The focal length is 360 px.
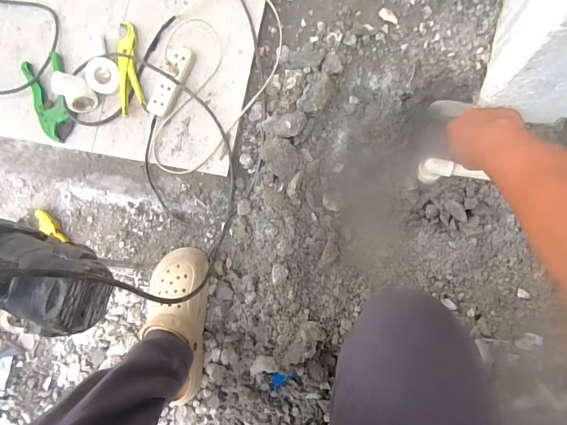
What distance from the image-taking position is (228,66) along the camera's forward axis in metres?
0.740

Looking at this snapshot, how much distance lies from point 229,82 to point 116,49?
24.9cm

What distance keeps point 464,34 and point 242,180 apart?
1.744 feet

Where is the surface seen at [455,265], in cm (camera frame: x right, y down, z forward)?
(30.4, 9.5, 65.5)

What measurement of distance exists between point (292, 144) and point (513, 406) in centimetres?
55.2

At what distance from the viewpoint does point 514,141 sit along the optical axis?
38.0cm

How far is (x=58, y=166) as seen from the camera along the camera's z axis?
2.561 ft

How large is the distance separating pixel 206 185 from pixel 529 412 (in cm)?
65.3

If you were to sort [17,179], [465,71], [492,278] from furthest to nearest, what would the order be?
1. [17,179]
2. [465,71]
3. [492,278]

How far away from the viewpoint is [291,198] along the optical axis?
674mm

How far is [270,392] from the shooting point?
0.665 meters

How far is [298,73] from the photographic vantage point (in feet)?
2.354

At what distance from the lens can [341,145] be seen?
2.421 feet

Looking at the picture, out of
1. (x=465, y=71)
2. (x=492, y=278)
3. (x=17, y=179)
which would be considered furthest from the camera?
(x=17, y=179)

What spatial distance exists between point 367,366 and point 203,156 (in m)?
0.491

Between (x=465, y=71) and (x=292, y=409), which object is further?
(x=465, y=71)

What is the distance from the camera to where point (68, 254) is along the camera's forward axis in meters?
0.351

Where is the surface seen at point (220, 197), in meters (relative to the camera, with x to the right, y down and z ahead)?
(-0.128, -0.030, 0.729)

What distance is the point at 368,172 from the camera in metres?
0.728

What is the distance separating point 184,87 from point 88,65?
207 millimetres

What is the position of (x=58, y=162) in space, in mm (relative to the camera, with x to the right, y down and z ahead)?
(-488, -108, 778)

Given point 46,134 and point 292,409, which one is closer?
point 292,409
